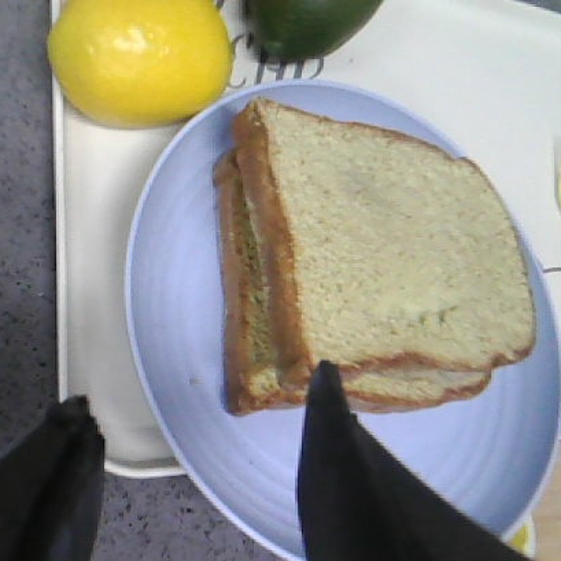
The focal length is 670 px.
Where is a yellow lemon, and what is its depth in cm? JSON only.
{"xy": [136, 62], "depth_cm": 25.4}
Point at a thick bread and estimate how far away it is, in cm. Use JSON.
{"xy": [395, 264], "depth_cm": 26.2}
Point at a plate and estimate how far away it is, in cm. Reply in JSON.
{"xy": [483, 451], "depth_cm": 32.4}
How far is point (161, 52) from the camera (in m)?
0.26
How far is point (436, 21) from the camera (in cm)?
40.1
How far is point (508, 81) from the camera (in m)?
0.42
